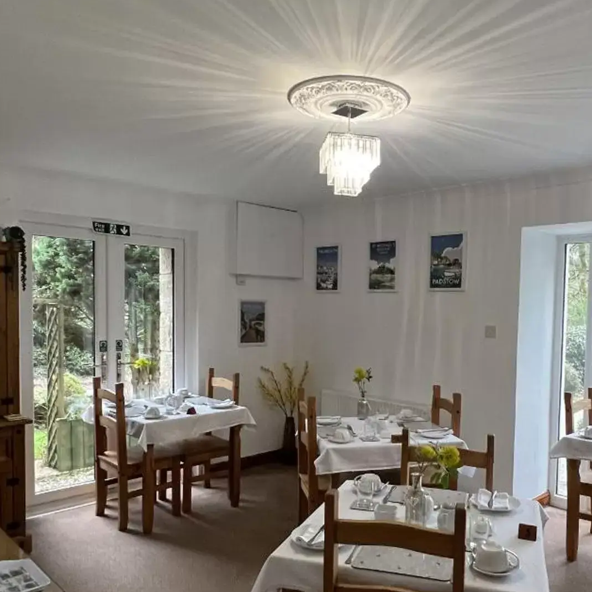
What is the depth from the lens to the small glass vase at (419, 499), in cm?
216.4
